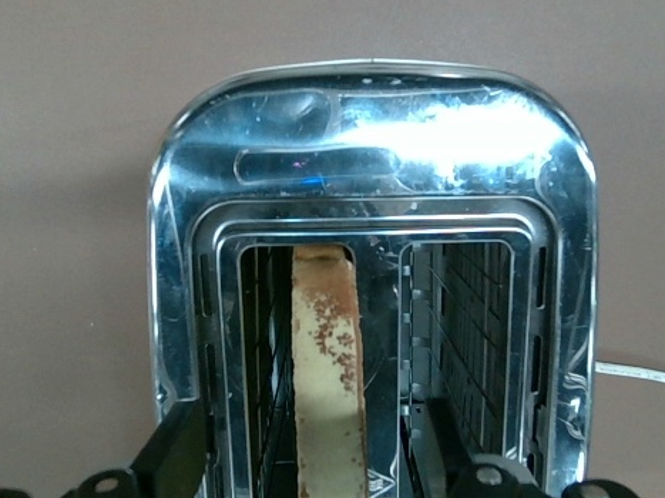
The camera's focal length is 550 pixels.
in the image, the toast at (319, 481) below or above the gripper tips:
below
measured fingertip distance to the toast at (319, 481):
2.1 centimeters
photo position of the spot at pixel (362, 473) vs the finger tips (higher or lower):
lower
